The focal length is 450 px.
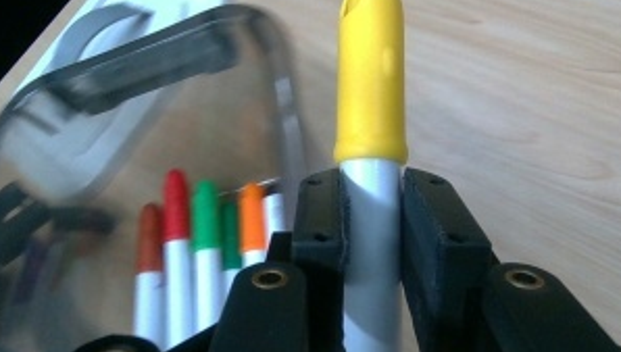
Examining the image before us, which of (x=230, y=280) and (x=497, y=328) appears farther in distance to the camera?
(x=230, y=280)

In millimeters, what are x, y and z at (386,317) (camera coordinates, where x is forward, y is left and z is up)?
(92, -16, -29)

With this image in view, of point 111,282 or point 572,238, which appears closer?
point 572,238

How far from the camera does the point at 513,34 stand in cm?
28.9

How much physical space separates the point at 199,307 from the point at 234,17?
0.162m

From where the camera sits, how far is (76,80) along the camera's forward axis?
233 millimetres

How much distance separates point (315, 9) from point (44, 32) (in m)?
0.315

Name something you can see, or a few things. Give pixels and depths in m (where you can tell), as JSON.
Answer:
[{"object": "clear plastic box", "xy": [276, 73]}, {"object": "yellow-capped marker", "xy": [369, 73], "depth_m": 0.111}]

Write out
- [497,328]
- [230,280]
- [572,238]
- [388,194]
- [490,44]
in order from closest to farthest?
[497,328] < [388,194] < [572,238] < [230,280] < [490,44]

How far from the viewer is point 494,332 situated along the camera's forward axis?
0.211ft

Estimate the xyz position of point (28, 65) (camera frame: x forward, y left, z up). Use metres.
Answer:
(0.482, 0.293, 0.115)

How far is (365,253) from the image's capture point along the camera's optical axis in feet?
0.310

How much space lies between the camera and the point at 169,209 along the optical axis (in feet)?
0.945

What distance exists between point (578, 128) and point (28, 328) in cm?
36.0

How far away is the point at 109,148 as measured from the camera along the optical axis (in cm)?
38.7

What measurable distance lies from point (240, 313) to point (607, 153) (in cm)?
24.7

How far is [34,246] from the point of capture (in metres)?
0.320

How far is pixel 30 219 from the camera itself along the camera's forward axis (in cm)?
32.2
